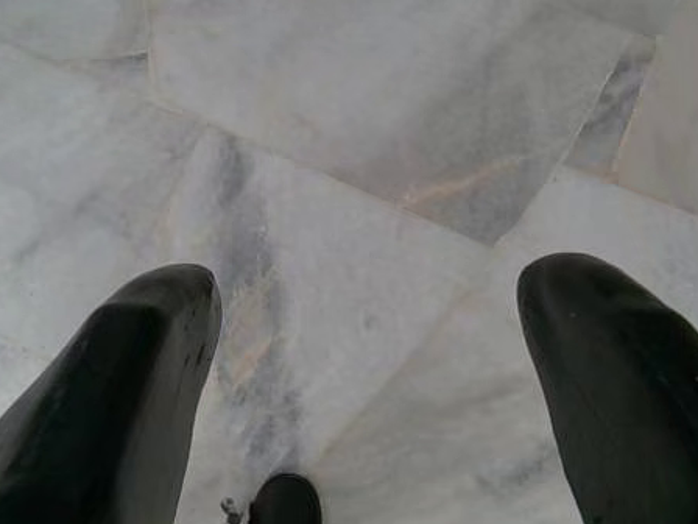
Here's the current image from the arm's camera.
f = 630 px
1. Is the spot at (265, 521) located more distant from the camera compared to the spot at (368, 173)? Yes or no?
No.
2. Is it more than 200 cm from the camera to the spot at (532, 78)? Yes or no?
No.
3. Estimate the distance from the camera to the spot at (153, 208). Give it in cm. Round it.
71 cm.
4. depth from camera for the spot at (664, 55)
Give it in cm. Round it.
76 cm.
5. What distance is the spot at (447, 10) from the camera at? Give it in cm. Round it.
76 cm.
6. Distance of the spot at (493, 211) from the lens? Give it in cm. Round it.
71 cm.
